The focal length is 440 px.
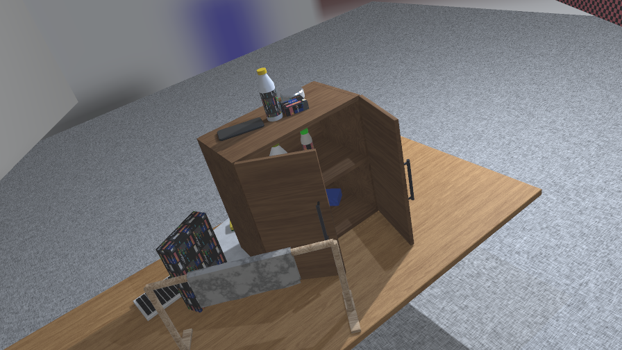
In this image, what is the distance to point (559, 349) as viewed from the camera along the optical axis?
1826mm

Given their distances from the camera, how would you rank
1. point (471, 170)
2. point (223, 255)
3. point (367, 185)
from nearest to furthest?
point (223, 255), point (367, 185), point (471, 170)

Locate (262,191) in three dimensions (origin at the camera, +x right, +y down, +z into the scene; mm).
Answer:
(-146, 49, 1345)

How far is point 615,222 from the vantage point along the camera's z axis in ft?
7.61

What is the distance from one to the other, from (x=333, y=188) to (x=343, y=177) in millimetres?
107

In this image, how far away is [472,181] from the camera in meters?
1.80

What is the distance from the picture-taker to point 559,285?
2077 mm

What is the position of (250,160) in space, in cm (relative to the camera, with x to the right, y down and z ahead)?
(-17.5, -4.1, 129.2)

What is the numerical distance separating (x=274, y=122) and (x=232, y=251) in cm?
58.9

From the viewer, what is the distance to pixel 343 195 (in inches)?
74.11

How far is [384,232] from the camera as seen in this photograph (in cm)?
166.3

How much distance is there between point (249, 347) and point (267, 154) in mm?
692

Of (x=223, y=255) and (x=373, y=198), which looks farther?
(x=373, y=198)

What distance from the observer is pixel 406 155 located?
6.766ft

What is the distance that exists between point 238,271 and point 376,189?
679mm

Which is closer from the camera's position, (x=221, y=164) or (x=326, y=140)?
(x=221, y=164)

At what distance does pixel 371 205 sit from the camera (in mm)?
1781

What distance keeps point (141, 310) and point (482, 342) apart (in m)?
1.41

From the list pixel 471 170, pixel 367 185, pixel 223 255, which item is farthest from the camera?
pixel 471 170

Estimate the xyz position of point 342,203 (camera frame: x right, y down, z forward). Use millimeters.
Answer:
(131, 116, 1840)

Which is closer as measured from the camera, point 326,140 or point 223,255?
point 223,255

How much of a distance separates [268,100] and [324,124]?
0.38 metres

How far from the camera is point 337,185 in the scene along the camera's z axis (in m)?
1.94
